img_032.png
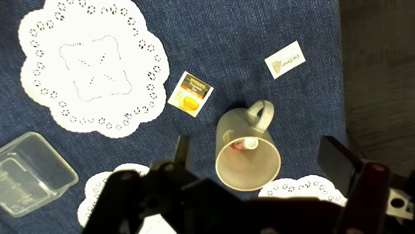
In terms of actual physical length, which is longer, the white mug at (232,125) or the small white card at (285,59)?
white mug
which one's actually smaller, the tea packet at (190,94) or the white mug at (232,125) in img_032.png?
tea packet
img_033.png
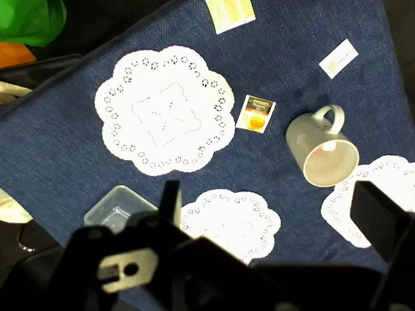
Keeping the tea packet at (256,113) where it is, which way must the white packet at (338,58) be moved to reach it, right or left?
left
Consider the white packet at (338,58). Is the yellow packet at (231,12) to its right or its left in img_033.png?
left
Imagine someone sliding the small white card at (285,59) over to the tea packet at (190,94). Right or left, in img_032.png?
left
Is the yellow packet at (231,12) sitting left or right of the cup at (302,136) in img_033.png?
left
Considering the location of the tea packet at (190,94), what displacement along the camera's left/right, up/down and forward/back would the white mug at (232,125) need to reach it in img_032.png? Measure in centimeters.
6.7 to the left, 5.1 up and 5.1 forward
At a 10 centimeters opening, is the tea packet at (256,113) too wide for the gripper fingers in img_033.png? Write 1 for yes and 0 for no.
0
